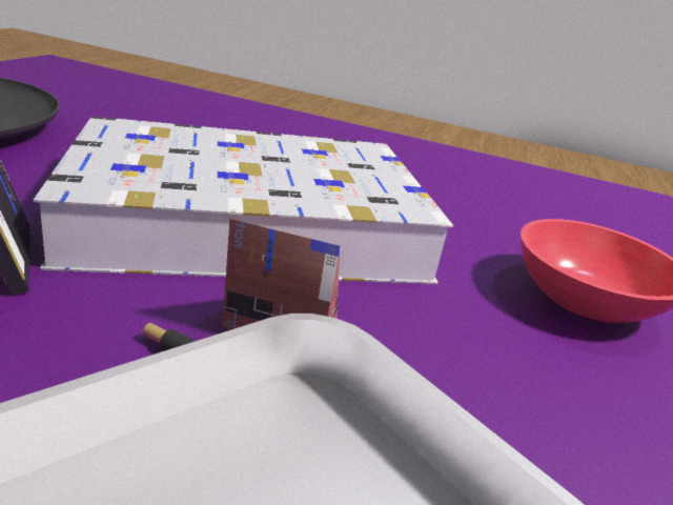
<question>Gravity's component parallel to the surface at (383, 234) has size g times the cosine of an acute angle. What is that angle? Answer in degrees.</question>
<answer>0°.</answer>
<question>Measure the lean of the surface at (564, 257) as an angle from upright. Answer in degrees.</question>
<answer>43°.</answer>
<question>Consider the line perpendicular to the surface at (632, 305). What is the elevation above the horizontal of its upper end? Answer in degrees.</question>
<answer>20°.</answer>
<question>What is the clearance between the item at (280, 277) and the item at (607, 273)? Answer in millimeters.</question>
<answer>108 millimeters.</answer>
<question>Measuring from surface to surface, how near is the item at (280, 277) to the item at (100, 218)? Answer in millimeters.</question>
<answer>17 millimeters.</answer>
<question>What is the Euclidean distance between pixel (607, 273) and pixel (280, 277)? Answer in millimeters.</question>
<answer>209 millimeters.</answer>
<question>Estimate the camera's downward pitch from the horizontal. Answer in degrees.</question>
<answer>27°.</answer>
